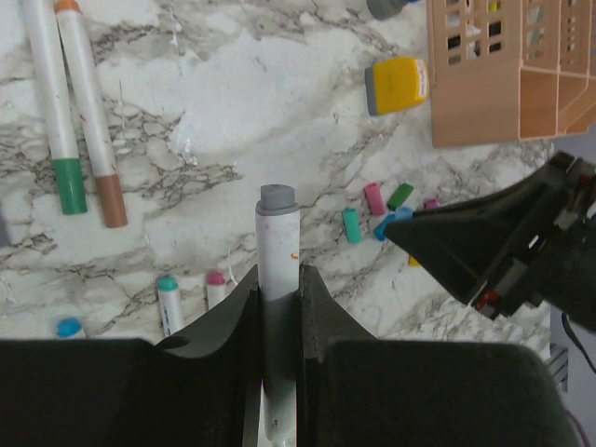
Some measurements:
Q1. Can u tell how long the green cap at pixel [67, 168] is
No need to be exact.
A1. 3 cm.

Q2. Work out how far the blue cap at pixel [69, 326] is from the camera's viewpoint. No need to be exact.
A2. 20 cm.

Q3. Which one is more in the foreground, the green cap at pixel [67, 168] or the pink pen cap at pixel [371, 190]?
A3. The green cap.

